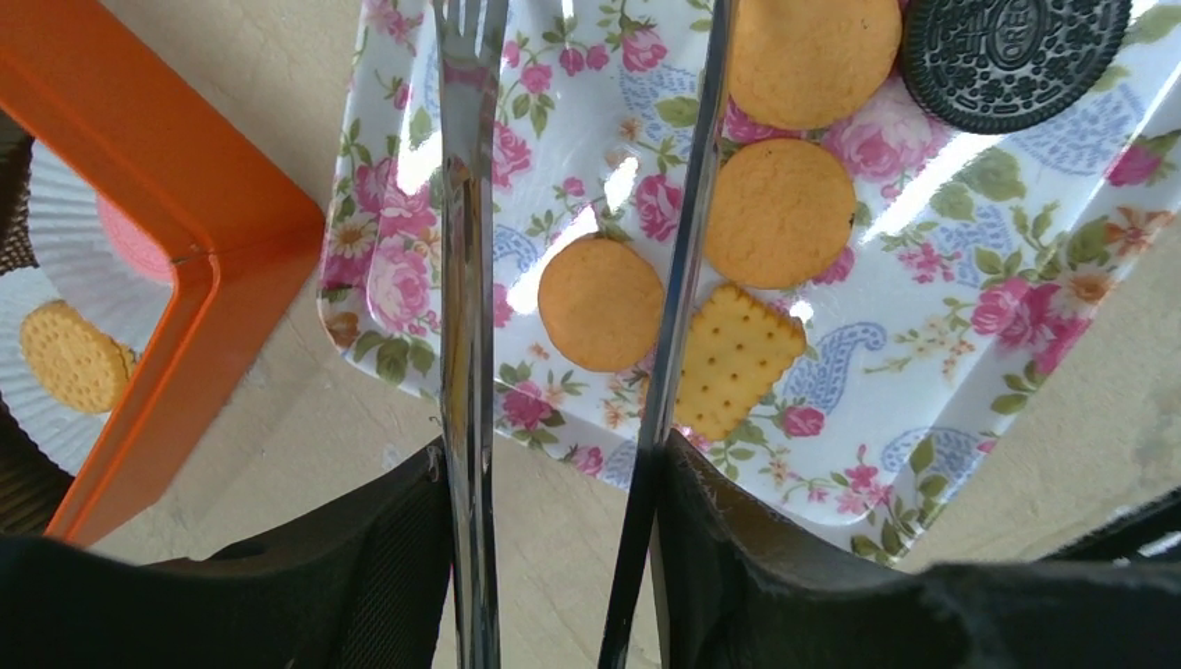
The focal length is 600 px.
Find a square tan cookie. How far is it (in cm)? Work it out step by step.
Position in the image: (738, 360)
Edges: (686, 334), (766, 394)
Size in pixels = sqrt((766 - 686)^2 + (394 - 334)^2) = 100 px
Physical size: about 3.1 cm
Distance from the camera = focal length * physical size / size in pixels = 600 * 3.1 / 100 = 18.6 cm
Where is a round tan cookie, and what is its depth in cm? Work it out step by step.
Position in the image: (600, 303)
Edges: (585, 368), (614, 240)
Size in pixels = sqrt((614 - 585)^2 + (368 - 240)^2) = 131 px
Physical size: about 4.3 cm
Distance from the camera = focal length * physical size / size in pixels = 600 * 4.3 / 131 = 19.7 cm
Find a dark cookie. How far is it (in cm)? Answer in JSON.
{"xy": [1013, 56], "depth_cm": 13.7}
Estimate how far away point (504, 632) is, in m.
0.265
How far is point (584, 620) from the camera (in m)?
0.253
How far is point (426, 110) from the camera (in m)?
0.186
